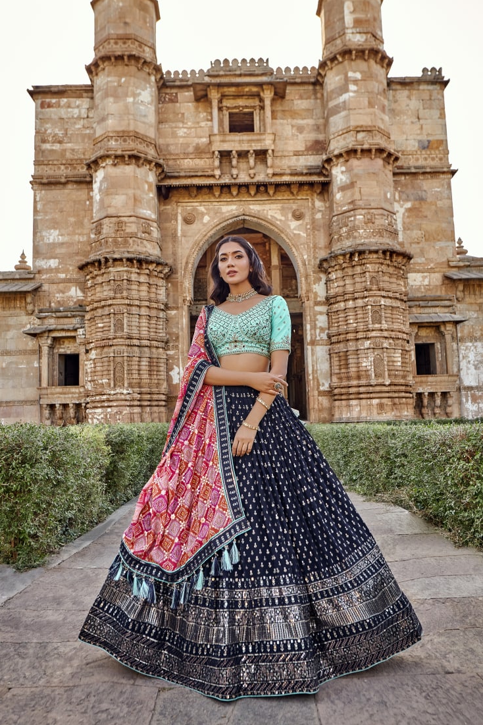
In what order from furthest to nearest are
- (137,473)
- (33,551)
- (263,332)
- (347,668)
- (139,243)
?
1. (139,243)
2. (137,473)
3. (33,551)
4. (263,332)
5. (347,668)

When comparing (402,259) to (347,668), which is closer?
(347,668)

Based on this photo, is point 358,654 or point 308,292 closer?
point 358,654

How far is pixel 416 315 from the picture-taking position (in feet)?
51.6

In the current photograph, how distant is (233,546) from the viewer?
7.36ft

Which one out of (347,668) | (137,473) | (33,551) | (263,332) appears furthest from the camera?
(137,473)

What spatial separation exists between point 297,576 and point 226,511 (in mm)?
396

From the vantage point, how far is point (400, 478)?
6083mm

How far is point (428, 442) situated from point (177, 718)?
12.1 feet

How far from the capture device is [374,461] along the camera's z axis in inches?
272

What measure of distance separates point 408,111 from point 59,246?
11.6 m

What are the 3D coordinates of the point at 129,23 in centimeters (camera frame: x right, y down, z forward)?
(-323, -976, 1531)

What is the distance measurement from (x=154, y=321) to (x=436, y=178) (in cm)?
979

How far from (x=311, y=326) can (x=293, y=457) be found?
13.5 m

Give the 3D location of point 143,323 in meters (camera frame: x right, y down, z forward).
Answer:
(-2.73, -1.08, 14.85)

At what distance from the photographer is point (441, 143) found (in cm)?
1661

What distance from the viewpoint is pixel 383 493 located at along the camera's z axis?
6.65 metres

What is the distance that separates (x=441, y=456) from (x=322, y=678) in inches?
116

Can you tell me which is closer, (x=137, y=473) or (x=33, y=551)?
(x=33, y=551)

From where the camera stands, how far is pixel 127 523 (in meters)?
5.89

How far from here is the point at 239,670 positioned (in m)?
2.07

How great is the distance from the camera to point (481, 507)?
4186 millimetres

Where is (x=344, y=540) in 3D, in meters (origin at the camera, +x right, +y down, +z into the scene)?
(0.46, 0.80, 2.41)
